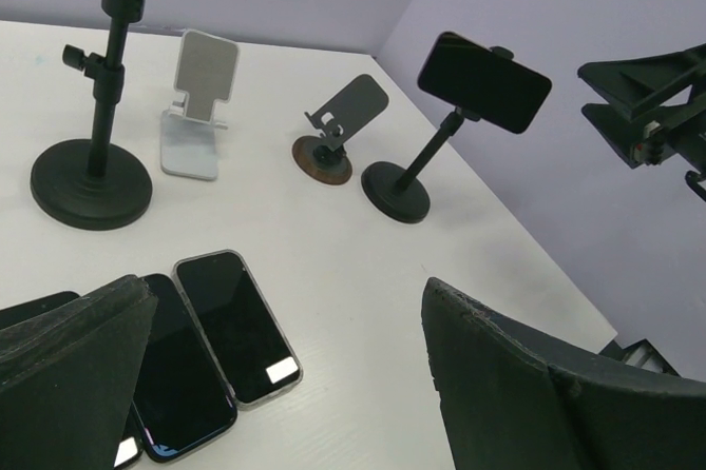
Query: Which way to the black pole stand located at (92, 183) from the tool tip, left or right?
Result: left
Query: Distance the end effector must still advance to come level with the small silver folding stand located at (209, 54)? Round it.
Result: roughly 0.39 metres
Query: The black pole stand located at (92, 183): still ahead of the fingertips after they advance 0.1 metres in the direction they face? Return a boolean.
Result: true
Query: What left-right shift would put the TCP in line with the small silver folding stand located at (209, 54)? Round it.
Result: left: 0.10 metres
